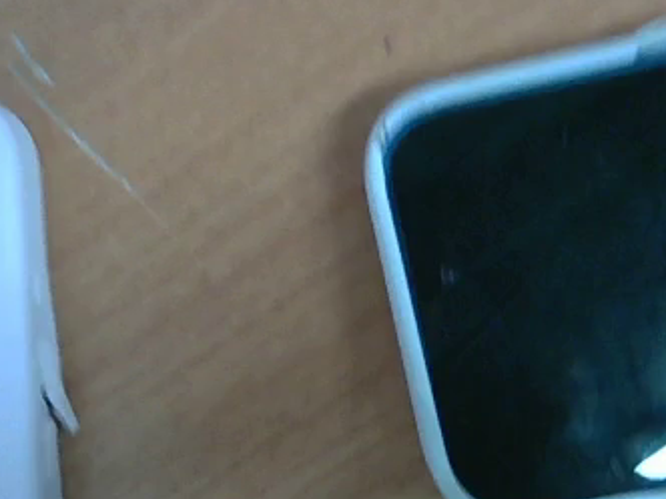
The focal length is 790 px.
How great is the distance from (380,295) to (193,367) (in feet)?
0.120

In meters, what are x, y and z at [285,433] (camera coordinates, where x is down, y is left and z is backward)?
(0.034, 0.009, -0.142)

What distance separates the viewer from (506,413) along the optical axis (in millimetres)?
130

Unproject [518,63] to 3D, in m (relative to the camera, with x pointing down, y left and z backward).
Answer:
(-0.033, -0.033, -0.141)

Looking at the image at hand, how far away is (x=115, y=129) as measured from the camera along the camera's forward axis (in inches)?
5.65

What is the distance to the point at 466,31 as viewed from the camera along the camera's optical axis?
0.142 meters

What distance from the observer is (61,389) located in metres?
0.141

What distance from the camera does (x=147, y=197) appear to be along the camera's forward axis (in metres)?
0.143

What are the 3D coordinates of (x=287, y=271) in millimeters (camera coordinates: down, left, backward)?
(4, 8, -143)

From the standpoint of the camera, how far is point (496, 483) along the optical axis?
13.1cm

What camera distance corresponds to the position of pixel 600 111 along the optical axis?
13.0cm

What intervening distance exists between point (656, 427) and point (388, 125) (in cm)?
6.8

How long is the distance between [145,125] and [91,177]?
1.4 centimetres

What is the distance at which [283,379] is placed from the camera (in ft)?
0.468

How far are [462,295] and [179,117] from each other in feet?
0.196

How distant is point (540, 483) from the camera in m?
0.130

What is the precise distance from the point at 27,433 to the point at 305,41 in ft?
0.276

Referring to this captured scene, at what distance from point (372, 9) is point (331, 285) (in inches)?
1.97
